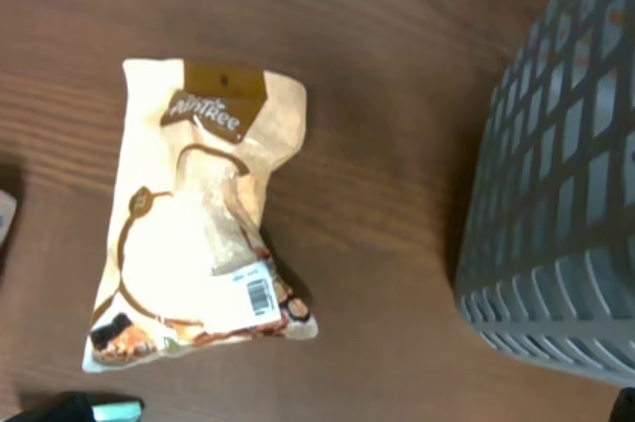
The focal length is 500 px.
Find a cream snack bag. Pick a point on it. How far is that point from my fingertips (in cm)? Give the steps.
Where the fingertips would meet: at (323, 421), depth ~ 9.5 cm
Cream snack bag: at (195, 292), depth ~ 32.6 cm
Forward = object depth - fingertip depth = 32.6 - 9.5 = 23.1 cm
Right of the fingertips ~ -8.7 cm
Down from the fingertips ~ -0.4 cm
Straight-line distance = sqrt(forward**2 + right**2 + down**2) = sqrt(23.1**2 + (-8.7)**2 + (-0.4)**2) = 24.7 cm
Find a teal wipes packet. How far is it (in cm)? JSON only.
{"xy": [117, 415], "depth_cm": 31.8}
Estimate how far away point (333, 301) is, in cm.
36.6
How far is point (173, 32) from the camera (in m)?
0.395
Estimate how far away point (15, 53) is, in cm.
37.3
